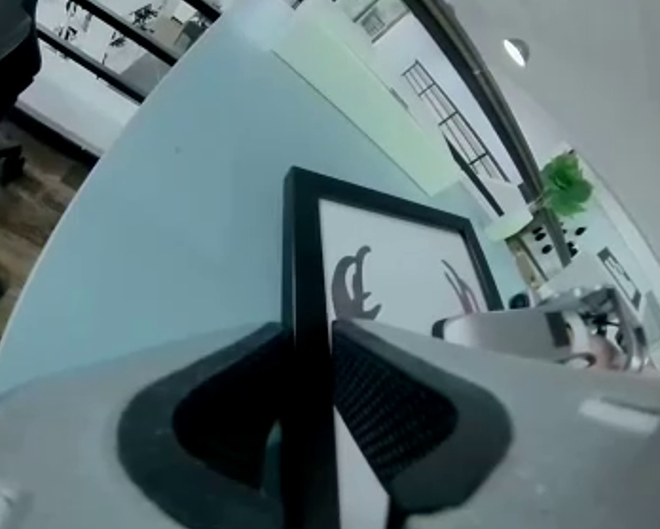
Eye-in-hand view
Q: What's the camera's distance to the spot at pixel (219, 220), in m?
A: Roughly 0.123 metres
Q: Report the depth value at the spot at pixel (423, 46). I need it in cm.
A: Roughly 492.3 centimetres
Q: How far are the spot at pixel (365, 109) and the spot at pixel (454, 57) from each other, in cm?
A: Roughly 54.3 centimetres
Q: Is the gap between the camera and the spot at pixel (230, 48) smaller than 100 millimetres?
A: No
